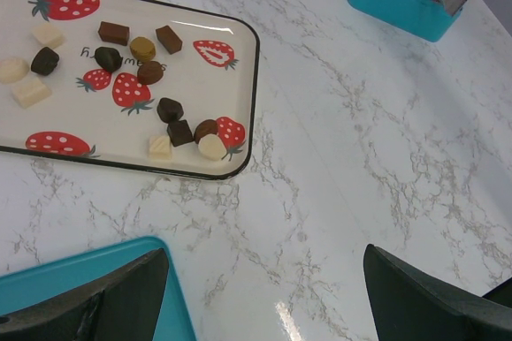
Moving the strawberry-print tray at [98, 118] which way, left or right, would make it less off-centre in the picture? right
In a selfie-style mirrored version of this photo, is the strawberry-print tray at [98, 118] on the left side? no
